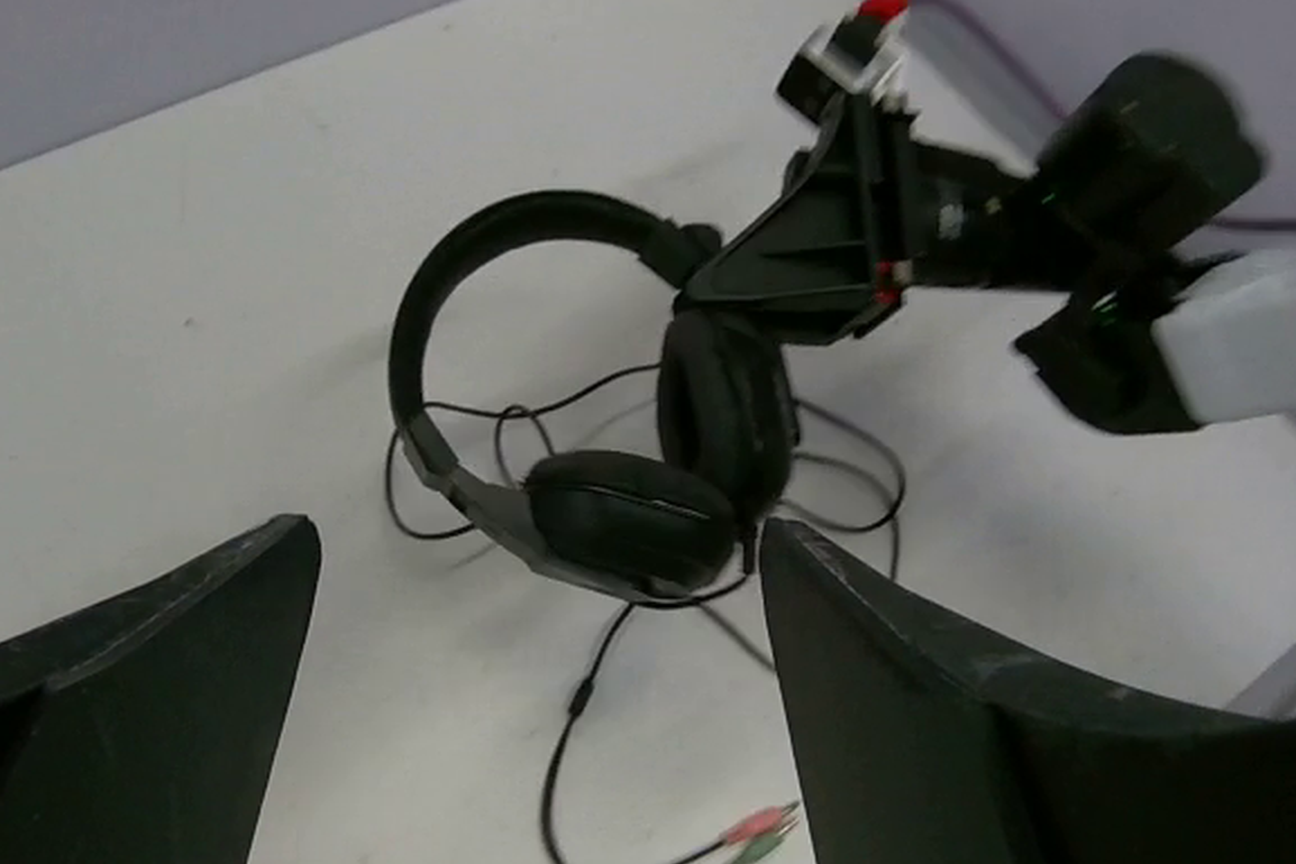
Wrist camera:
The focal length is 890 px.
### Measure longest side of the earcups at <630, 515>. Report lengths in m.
0.084 meters

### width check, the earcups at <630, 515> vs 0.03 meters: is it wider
yes

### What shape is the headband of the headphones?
The headband is a curved arc, like a letter C.

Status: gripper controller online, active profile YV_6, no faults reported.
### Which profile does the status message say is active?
YV_6

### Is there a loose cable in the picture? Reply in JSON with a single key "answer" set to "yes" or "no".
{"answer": "yes"}

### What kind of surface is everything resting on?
A plain white tabletop

